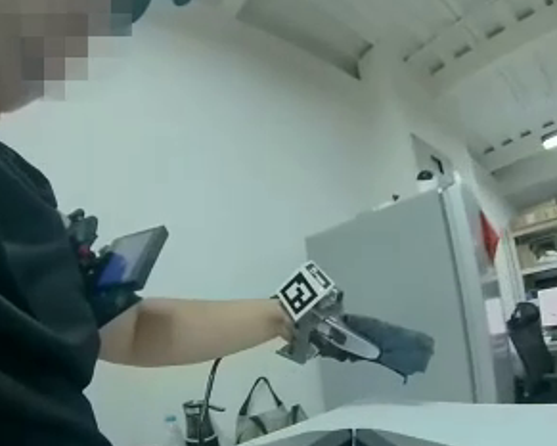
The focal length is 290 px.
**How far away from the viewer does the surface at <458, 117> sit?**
229.0 cm.

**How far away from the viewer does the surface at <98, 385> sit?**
68.7 cm.

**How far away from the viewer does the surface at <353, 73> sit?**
191.7 cm.

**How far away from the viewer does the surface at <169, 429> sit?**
68.4 cm.

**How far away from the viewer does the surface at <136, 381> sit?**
73.4 cm.

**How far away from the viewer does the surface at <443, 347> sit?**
58.2 cm.

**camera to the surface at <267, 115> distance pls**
135.5 cm.

